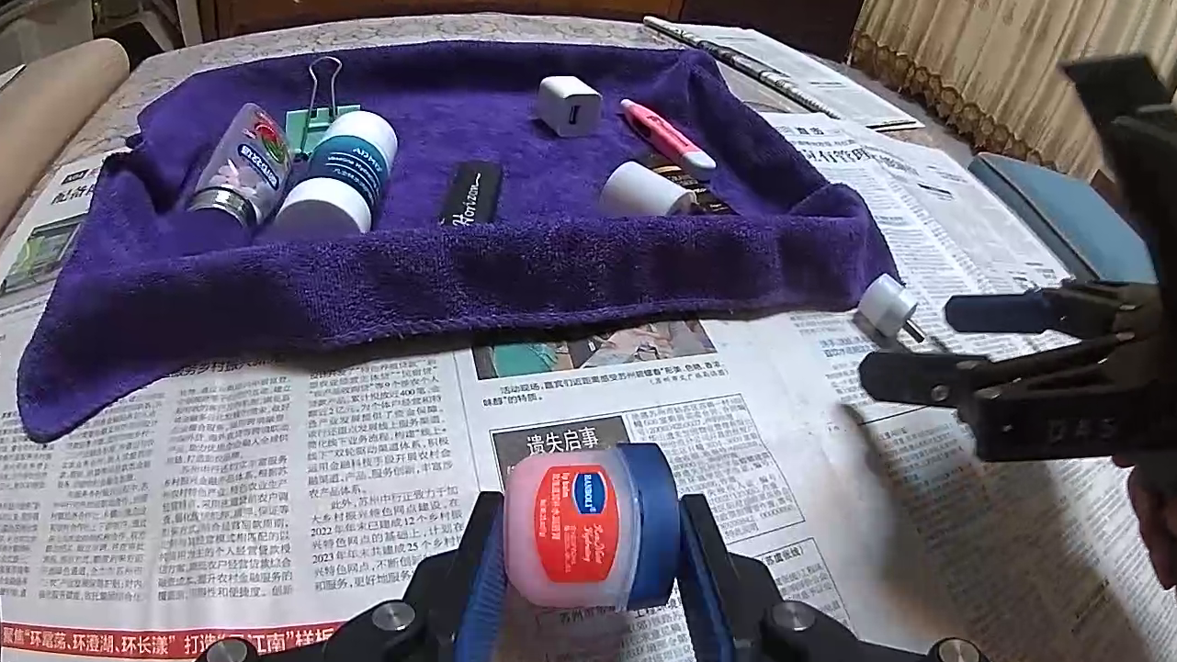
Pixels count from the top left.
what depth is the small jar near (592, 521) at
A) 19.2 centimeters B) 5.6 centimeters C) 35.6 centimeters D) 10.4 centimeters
D
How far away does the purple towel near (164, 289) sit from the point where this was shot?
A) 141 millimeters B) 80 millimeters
A
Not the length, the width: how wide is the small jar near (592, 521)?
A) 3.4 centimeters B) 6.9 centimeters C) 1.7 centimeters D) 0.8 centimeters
A
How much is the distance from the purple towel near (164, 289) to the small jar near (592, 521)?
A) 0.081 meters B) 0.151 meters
B
